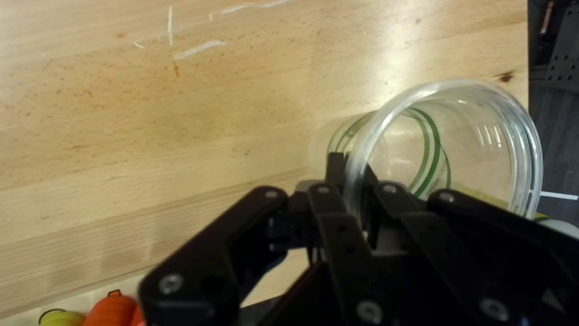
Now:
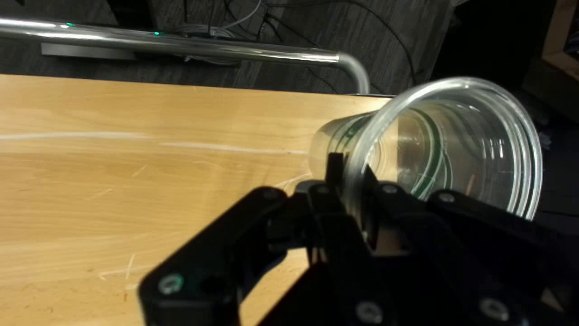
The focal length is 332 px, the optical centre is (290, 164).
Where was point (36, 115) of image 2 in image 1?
out of view
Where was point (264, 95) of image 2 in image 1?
out of view
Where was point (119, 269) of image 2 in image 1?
[153, 32]
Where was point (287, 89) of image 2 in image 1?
out of view
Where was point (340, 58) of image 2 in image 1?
out of view
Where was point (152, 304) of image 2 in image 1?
on the gripper
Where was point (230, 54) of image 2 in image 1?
out of view
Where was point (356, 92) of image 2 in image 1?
out of view
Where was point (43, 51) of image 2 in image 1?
out of view
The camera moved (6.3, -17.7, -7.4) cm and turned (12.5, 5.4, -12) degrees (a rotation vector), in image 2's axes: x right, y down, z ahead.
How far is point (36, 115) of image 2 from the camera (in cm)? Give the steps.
Match in image 1: out of view, so can't triangulate
Depth by eye ~ 32.6 cm
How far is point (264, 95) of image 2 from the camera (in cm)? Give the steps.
Match in image 1: out of view, so can't triangulate
Depth by eye ~ 38.7 cm
